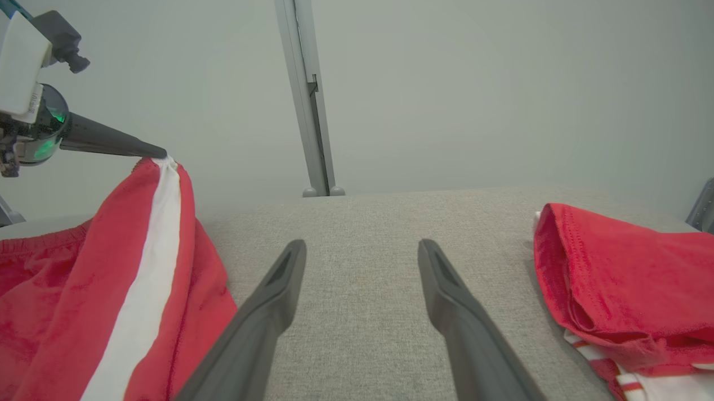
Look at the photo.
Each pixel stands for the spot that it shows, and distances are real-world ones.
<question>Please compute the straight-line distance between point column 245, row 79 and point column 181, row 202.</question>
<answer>18.2 inches</answer>
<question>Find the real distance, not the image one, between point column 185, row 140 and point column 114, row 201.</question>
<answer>20.0 inches</answer>
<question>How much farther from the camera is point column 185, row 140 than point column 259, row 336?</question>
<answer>24.7 inches</answer>
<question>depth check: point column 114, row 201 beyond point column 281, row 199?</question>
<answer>no</answer>
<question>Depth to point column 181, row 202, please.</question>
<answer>9.9 inches</answer>
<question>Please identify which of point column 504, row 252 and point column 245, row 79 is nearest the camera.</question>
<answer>point column 504, row 252</answer>
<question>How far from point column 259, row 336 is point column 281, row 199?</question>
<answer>28.4 inches</answer>
